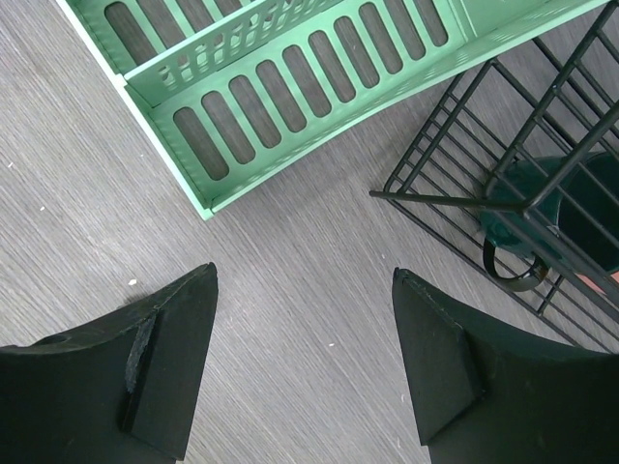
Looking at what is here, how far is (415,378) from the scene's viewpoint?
0.386 ft

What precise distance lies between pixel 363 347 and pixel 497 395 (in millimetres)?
288

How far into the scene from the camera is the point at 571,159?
0.15 m

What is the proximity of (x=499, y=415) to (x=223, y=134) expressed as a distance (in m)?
0.26

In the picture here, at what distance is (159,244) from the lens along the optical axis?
0.948 ft

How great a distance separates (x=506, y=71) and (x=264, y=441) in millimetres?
363

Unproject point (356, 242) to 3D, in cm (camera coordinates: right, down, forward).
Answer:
(3.9, 0.9, 32.7)

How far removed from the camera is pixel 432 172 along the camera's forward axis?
0.33m

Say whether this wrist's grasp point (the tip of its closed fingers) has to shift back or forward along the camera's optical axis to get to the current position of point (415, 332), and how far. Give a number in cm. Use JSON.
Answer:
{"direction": "back", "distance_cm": 3.2}

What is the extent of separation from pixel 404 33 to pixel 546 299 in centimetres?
28.3

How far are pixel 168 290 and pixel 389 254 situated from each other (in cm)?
24.9

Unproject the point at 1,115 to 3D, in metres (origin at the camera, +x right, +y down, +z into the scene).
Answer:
(-0.209, -0.078, 0.253)

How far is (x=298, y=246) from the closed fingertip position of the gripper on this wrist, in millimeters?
166

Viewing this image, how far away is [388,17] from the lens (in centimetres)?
30.0

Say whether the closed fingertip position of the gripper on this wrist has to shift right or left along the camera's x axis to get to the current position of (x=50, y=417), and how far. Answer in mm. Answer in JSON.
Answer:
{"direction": "left", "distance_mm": 37}

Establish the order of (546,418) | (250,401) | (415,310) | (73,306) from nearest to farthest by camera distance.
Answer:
1. (546,418)
2. (415,310)
3. (73,306)
4. (250,401)

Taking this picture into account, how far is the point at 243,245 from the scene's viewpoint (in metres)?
0.30

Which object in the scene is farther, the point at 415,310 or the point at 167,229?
the point at 167,229

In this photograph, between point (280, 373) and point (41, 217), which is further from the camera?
point (280, 373)

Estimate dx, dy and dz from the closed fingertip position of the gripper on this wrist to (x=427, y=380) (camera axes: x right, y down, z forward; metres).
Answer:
(0.035, 0.024, -0.044)

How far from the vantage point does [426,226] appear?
322mm

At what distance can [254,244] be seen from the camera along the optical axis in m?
0.31

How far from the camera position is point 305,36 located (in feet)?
0.94

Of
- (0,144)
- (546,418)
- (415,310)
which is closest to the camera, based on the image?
(546,418)

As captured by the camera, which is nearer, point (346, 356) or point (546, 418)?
point (546, 418)

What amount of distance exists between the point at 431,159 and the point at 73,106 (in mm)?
274

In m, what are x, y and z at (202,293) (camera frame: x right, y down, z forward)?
(-0.037, 0.021, 0.129)
